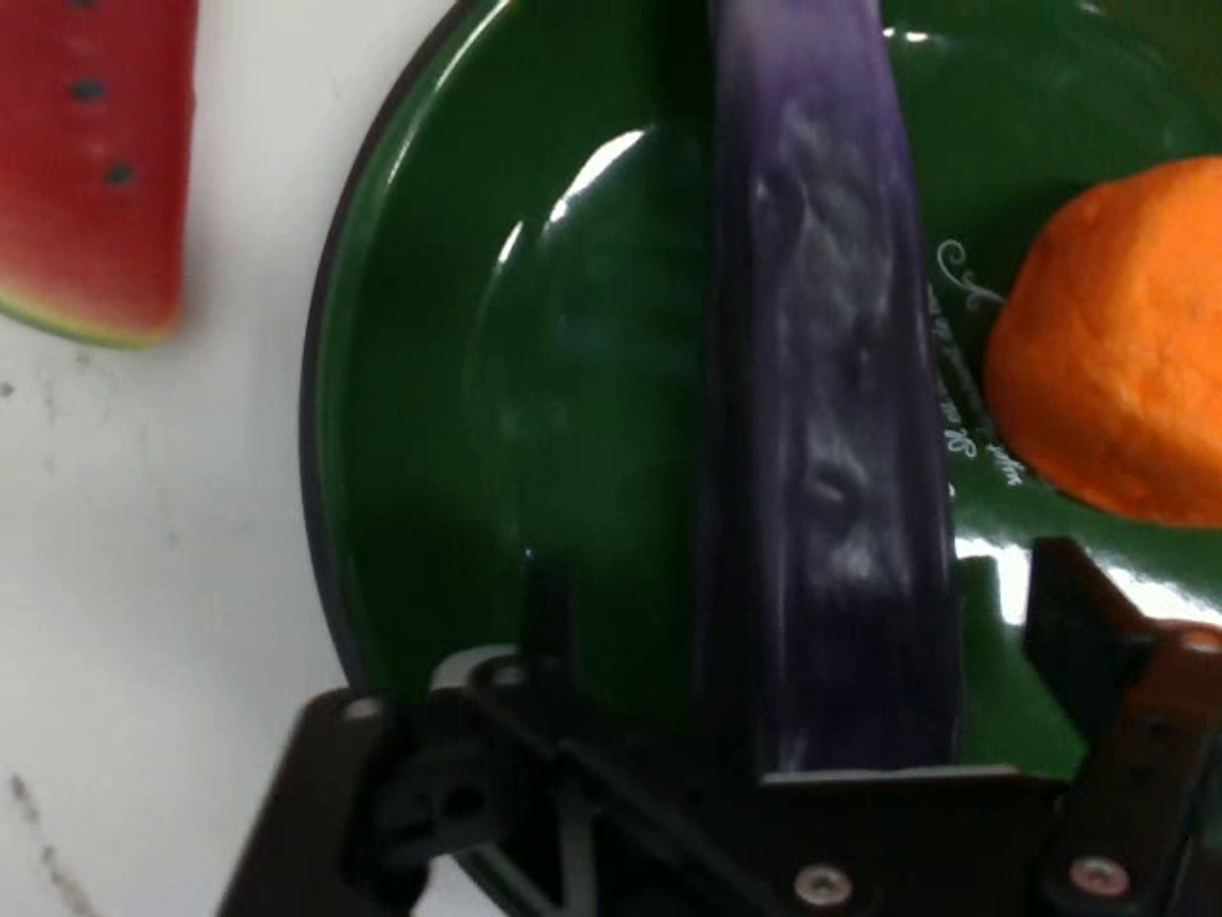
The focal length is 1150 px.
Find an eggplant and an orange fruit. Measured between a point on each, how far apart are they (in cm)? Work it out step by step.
Eggplant: at (829, 660), depth ≈ 18.0 cm
Orange fruit: at (1104, 344), depth ≈ 18.2 cm
Gap across the image ≈ 6.5 cm
Depth gap = 18.2 - 18.0 = 0.2 cm
Total distance = sqrt(gap across the image^2 + depth gap^2) = sqrt(6.5^2 + 0.2^2) = 6.5 cm
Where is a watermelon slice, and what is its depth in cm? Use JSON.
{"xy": [96, 71], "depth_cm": 21.6}
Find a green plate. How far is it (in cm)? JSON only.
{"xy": [503, 381], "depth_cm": 21.8}
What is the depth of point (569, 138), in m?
0.22
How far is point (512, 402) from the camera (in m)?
0.22
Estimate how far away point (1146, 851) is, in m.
0.10
